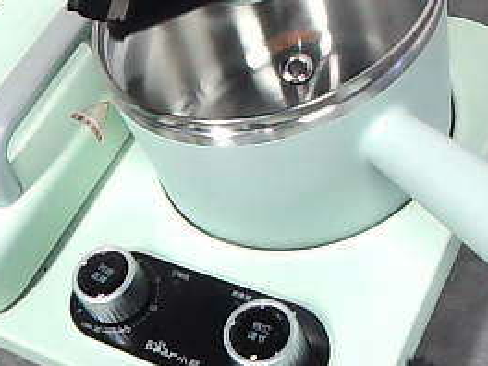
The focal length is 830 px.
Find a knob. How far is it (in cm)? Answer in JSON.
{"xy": [111, 285], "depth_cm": 39.4}
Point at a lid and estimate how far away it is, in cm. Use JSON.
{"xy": [256, 67], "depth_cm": 39.8}
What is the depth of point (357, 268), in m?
0.37
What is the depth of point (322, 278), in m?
0.38
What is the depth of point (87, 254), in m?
0.41
